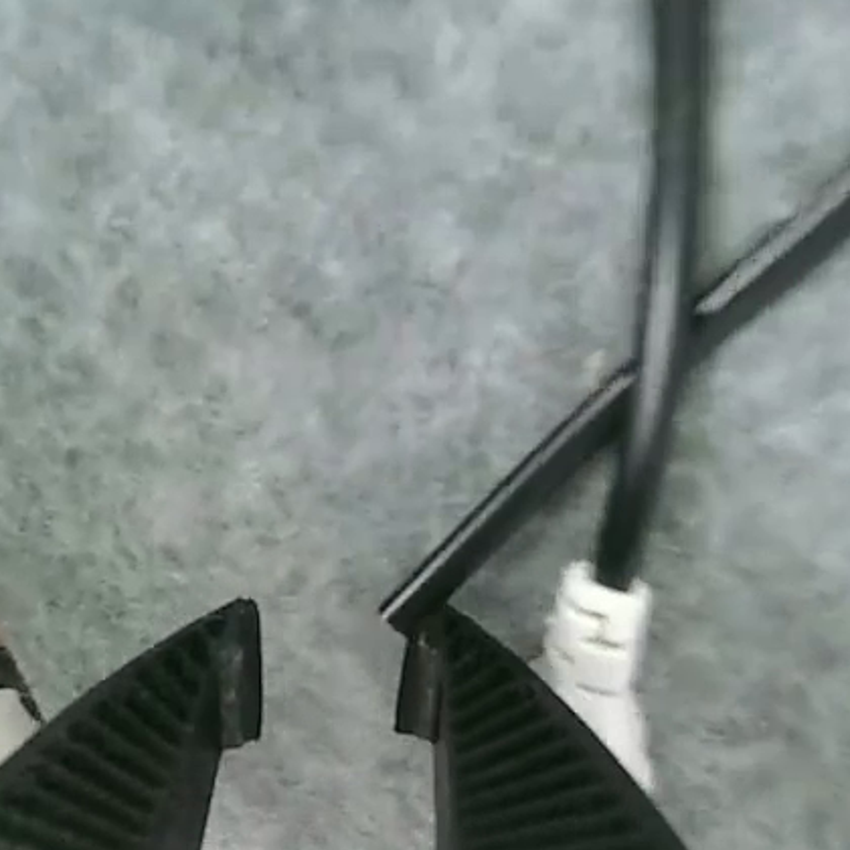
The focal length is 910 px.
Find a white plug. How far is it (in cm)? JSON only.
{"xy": [596, 636], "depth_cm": 11.0}
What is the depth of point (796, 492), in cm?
10.2
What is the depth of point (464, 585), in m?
0.124
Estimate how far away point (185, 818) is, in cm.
10.0
